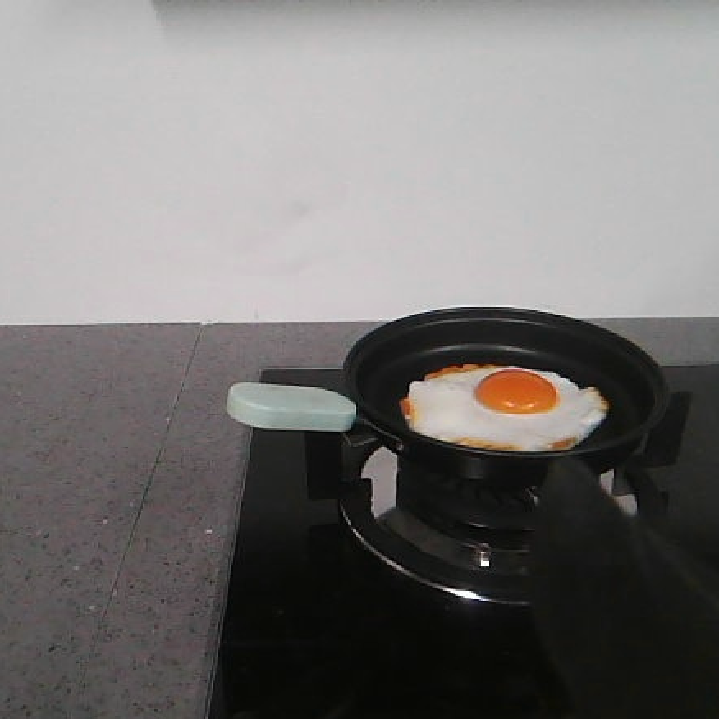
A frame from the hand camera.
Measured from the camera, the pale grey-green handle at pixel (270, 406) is 35.3cm away.
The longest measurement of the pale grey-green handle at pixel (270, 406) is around 6.3cm.
